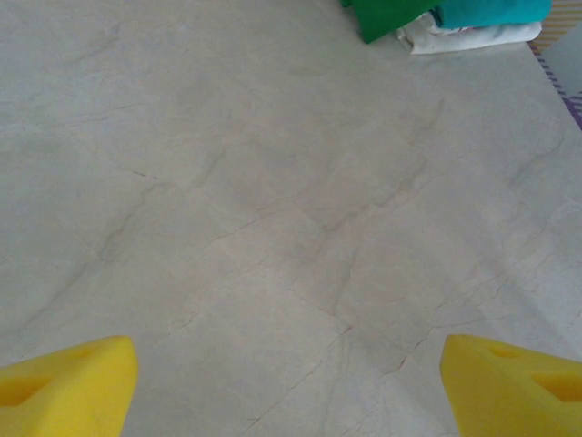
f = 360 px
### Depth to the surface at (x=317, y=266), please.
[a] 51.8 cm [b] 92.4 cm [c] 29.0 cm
c

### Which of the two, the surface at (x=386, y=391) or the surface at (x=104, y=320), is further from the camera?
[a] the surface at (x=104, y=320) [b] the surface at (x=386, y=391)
b

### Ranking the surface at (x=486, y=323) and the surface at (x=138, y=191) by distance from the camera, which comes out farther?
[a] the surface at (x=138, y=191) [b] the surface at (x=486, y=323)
b

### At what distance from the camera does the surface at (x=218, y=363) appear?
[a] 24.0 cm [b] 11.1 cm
a

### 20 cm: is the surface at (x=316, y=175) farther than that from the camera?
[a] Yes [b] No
a

